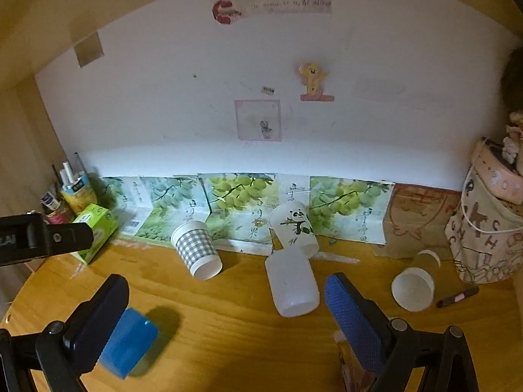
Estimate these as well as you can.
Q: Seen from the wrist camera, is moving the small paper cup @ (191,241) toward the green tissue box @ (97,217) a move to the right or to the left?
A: left
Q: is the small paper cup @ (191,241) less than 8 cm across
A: Yes.
